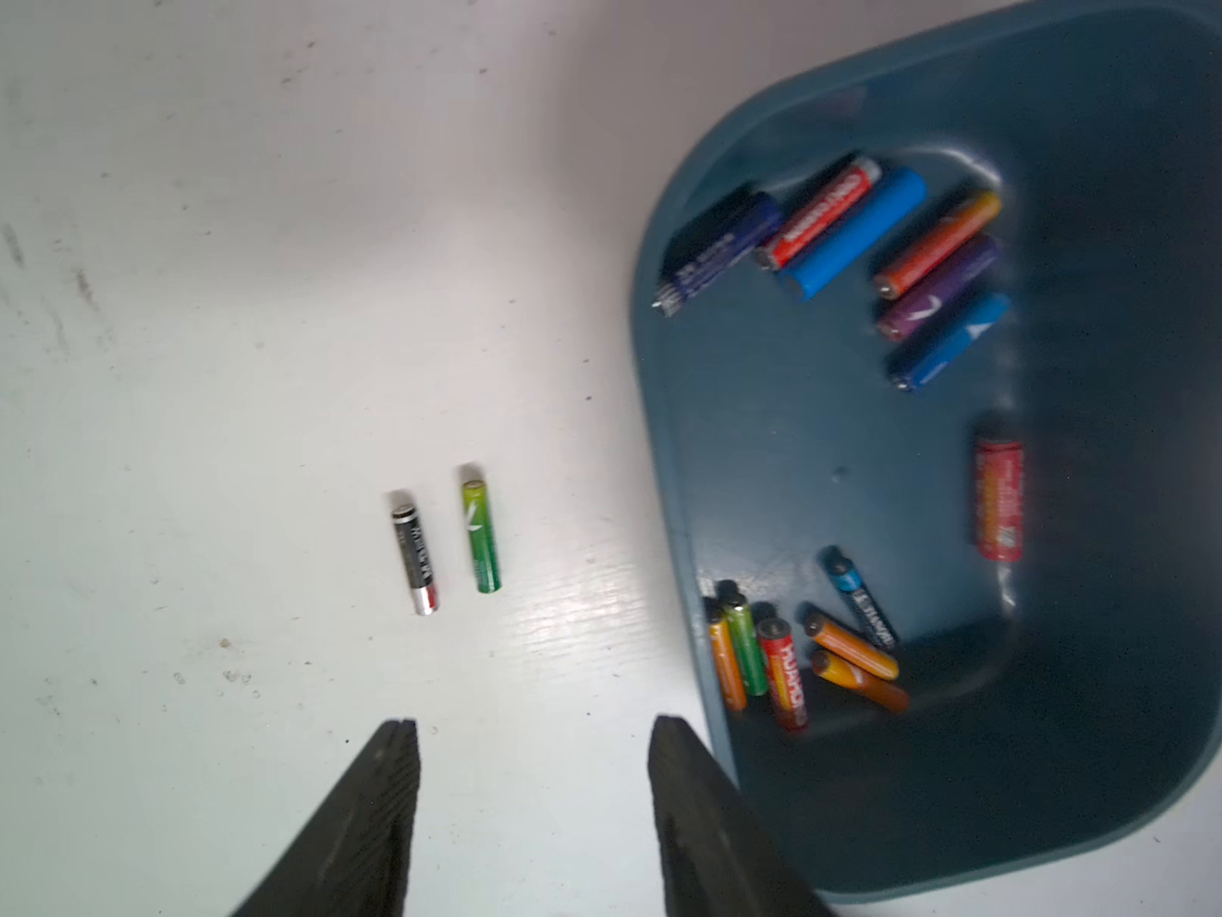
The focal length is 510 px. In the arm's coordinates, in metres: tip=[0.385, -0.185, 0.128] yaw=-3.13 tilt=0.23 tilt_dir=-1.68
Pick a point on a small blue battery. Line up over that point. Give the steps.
Small blue battery: pixel (900, 192)
Where the gripper would land: (532, 513)
Offset right in the picture ≈ 0.122 m
Offset up in the picture ≈ 0.110 m
Picture right, in the arm's axes = (cos(yaw), sin(yaw)) = (cos(-3.13), sin(-3.13)) = (-1.000, -0.012)
Picture up, in the arm's axes = (-sin(yaw), cos(yaw)) = (0.012, -1.000)
Move = offset right · picture right + offset up · picture up = 0.122 · (-1.000, -0.012) + 0.110 · (0.012, -1.000) = (-0.121, -0.111) m
Goal = tip + move = (0.385, -0.185) + (-0.121, -0.111) = (0.264, -0.296) m
Distance to move = √((-0.121)² + (-0.111)²) = 0.164 m
Lined up to begin with (within 0.02 m)? 0.164 ≥ 0.02, so no
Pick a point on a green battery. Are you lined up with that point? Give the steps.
Green battery: pixel (473, 491)
Where the gripper would land: (532, 513)
Offset right in the picture ≈ -0.023 m
Offset up in the picture ≈ 0.011 m
Picture right, in the arm's axes = (cos(yaw), sin(yaw)) = (cos(-3.13), sin(-3.13)) = (-1.000, -0.012)
Picture up, in the arm's axes = (-sin(yaw), cos(yaw)) = (0.012, -1.000)
Move = offset right · picture right + offset up · picture up = -0.023 · (-1.000, -0.012) + 0.011 · (0.012, -1.000) = (0.023, -0.011) m
Goal = tip + move = (0.385, -0.185) + (0.023, -0.011) = (0.408, -0.196) m
Distance to move = √(0.023² + (-0.011)²) = 0.025 m
Lined up (within 0.02 m)? 0.025 ≥ 0.02, so no
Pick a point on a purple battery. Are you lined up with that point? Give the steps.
Purple battery: pixel (936, 291)
Where the gripper would land: (532, 513)
Offset right in the picture ≈ 0.142 m
Offset up in the picture ≈ 0.080 m
Picture right, in the arm's axes = (cos(yaw), sin(yaw)) = (cos(-3.13), sin(-3.13)) = (-1.000, -0.012)
Picture up, in the arm's axes = (-sin(yaw), cos(yaw)) = (0.012, -1.000)
Move = offset right · picture right + offset up · picture up = 0.142 · (-1.000, -0.012) + 0.080 · (0.012, -1.000) = (-0.141, -0.082) m
Goal = tip + move = (0.385, -0.185) + (-0.141, -0.082) = (0.244, -0.267) m
Distance to move = √((-0.141)² + (-0.082)²) = 0.163 m
Lined up (within 0.02 m)? 0.163 ≥ 0.02, so no
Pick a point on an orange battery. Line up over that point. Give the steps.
Orange battery: pixel (977, 212)
Where the gripper would land: (532, 513)
Offset right in the picture ≈ 0.151 m
Offset up in the picture ≈ 0.104 m
Picture right, in the arm's axes = (cos(yaw), sin(yaw)) = (cos(-3.13), sin(-3.13)) = (-1.000, -0.012)
Picture up, in the arm's axes = (-sin(yaw), cos(yaw)) = (0.012, -1.000)
Move = offset right · picture right + offset up · picture up = 0.151 · (-1.000, -0.012) + 0.104 · (0.012, -1.000) = (-0.150, -0.106) m
Goal = tip + move = (0.385, -0.185) + (-0.150, -0.106) = (0.235, -0.291) m
Distance to move = √((-0.150)² + (-0.106)²) = 0.184 m
Lined up to begin with (within 0.02 m)? 0.184 ≥ 0.02, so no
